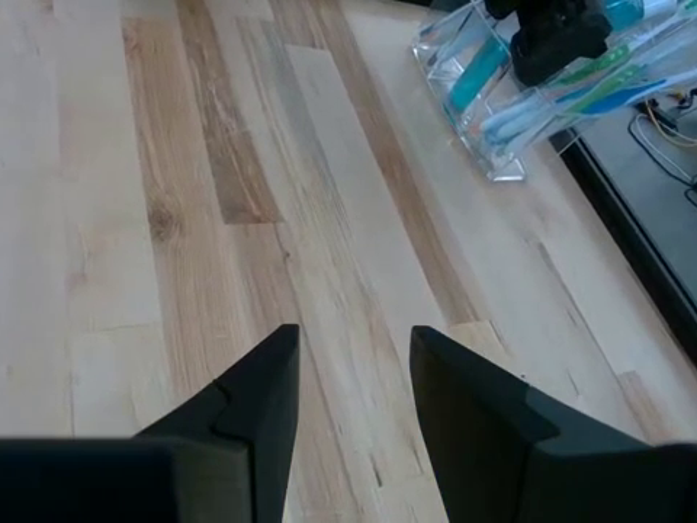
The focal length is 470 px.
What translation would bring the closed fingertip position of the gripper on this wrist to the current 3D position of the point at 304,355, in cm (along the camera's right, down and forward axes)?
(-2.7, 3.3, 15.0)

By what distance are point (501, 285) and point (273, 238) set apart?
0.17 m

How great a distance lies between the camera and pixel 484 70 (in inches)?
16.42

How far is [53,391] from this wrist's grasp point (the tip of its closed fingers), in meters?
0.17

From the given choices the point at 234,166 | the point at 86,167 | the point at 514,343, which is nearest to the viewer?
the point at 86,167

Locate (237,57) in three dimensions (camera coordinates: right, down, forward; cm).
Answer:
(-8.8, -16.2, 36.7)

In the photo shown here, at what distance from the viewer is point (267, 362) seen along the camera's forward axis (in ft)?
0.27

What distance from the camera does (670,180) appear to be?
276.0 cm

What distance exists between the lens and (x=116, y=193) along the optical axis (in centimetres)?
26.2

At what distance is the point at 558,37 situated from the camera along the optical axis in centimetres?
31.4

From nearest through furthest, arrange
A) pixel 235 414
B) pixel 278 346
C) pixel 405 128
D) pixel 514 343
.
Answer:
pixel 235 414, pixel 278 346, pixel 514 343, pixel 405 128

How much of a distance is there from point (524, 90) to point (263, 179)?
237mm

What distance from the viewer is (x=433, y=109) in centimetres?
44.1

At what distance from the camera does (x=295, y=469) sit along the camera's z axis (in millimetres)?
227

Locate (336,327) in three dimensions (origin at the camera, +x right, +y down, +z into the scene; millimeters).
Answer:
(-8, 39, 278)

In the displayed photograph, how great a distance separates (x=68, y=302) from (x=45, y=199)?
64mm

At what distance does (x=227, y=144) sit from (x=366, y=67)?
18.1 cm

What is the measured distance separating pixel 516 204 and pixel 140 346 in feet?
1.07

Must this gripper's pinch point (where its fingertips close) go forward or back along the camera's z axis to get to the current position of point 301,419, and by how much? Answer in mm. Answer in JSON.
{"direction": "forward", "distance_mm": 131}

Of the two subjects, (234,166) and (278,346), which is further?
(234,166)

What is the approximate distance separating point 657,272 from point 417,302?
0.25 m

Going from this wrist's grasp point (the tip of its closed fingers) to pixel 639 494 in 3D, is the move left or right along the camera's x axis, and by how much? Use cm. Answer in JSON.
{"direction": "right", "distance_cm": 2.4}

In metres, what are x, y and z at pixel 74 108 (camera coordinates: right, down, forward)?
(-0.170, -0.095, 0.279)

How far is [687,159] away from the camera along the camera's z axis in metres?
3.01

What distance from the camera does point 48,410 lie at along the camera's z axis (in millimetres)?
194

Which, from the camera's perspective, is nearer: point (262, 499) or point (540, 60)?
point (262, 499)

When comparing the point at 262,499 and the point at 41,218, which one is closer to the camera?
the point at 262,499
